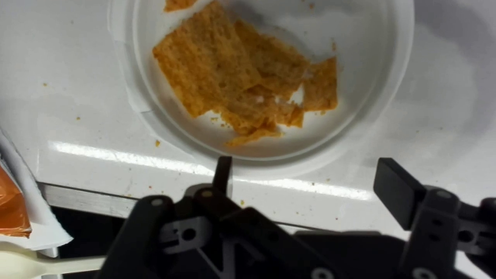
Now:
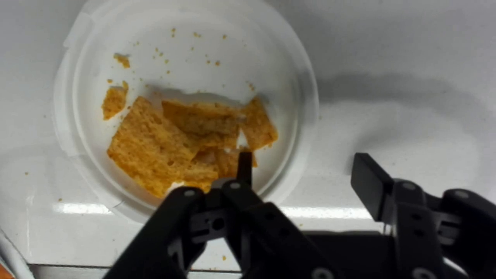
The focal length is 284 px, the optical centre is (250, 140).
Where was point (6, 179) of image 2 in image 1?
[22, 87]
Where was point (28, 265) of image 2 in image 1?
[37, 182]
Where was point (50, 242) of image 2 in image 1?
[62, 162]
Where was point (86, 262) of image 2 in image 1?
[98, 188]
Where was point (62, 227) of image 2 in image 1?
[78, 148]
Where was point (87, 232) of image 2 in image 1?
[103, 157]
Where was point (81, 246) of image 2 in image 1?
[95, 171]
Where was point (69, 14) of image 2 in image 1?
out of view
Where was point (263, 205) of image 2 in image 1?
on the gripper
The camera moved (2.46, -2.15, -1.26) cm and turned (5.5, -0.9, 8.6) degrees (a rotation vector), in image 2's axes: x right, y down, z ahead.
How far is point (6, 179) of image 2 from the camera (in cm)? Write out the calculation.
Match in image 1: (22, 87)
Lens distortion: small
Corrected for the turn = (22, 87) rotated by (-5.5, 0.9, -8.6) degrees = (28, 149)
Shift in y = 149 - 179 = -30 px
Pixels from centre = 149 - 140 = 9 px
Depth = (focal length · move down - pixels from centre · move ahead) / shift = (284 · (-2.15) - 9 · (-1.26)) / (-30) = (-610.6 - (-11.34)) / (-30) = -599.26 / (-30) = 20.0 cm
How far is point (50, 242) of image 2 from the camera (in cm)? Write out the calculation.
Match in image 1: (62, 162)
Lens distortion: small
Corrected for the turn = (62, 162) rotated by (-5.5, 0.9, -8.6) degrees = (73, 217)
Shift in y = 217 - 242 = -25 px
Pixels from centre = 217 - 140 = 77 px
Depth = (focal length · move down - pixels from centre · move ahead) / shift = (284 · (-2.15) - 77 · (-1.26)) / (-25) = (-610.6 - (-97.02)) / (-25) = -513.58 / (-25) = 20.5 cm
